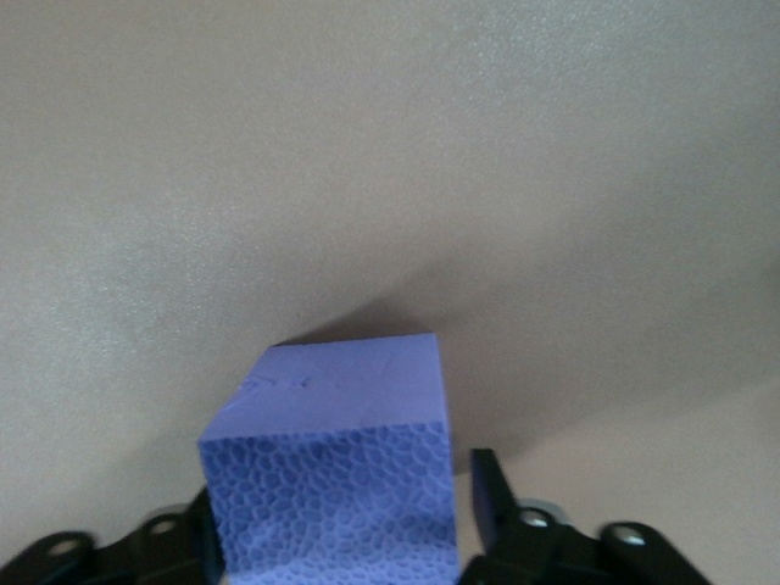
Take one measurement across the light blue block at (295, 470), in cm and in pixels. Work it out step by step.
Actual size ≈ 5.7 cm
Edges: (207, 478), (450, 458)
Apparent size = √((450 − 207)² + (478 − 458)²) = 244 px
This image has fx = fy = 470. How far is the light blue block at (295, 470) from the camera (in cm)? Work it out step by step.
Distance from the camera = focal length × actual size ÷ apparent size = 470 × 5.7 ÷ 244 = 11.0 cm
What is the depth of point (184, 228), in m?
0.16
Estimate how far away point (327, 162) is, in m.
0.15
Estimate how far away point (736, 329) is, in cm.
15.9
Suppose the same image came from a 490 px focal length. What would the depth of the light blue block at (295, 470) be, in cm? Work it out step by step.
Distance from the camera = focal length × actual size ÷ apparent size = 490 × 5.7 ÷ 244 = 11.4 cm
